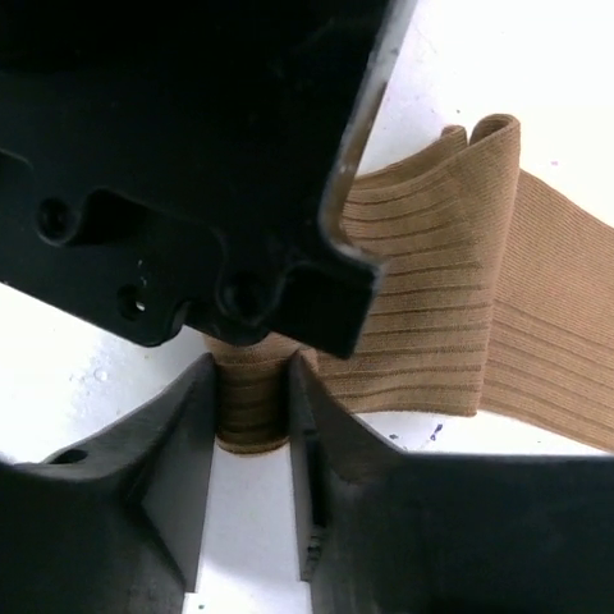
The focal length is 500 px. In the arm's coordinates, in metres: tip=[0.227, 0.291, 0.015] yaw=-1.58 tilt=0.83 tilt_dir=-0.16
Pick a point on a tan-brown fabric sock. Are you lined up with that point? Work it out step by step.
Tan-brown fabric sock: pixel (522, 310)
Going straight down, the gripper lands at: (252, 366)
Offset right in the image ≈ 0.096 m
Offset up in the image ≈ 0.015 m
Image right, in the arm's axes = (cos(yaw), sin(yaw)) = (cos(-1.58), sin(-1.58)) = (-0.009, -1.000)
Image up, in the arm's axes = (-sin(yaw), cos(yaw)) = (1.000, -0.009)
Move = offset right × image right + offset up × image up = 0.096 × (-0.009, -1.000) + 0.015 × (1.000, -0.009) = (0.014, -0.096) m
New position = tip + move = (0.227, 0.291) + (0.014, -0.096) = (0.241, 0.195) m
Length of the move = √(0.014² + (-0.096)²) = 0.097 m
Lined up (within 0.02 m)? 0.097 ≥ 0.02, so no
